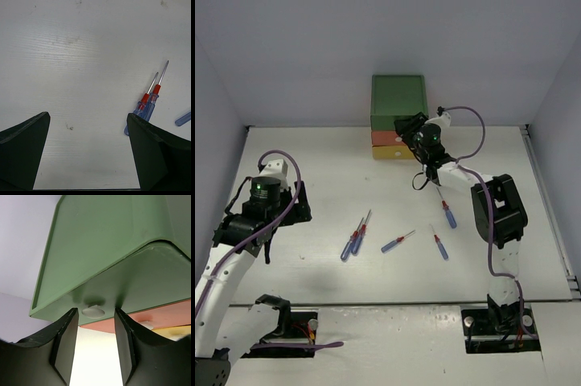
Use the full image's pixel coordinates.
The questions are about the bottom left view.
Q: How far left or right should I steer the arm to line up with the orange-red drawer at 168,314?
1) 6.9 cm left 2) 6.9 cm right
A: 2
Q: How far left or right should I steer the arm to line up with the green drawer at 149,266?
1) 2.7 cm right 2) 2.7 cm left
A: 1
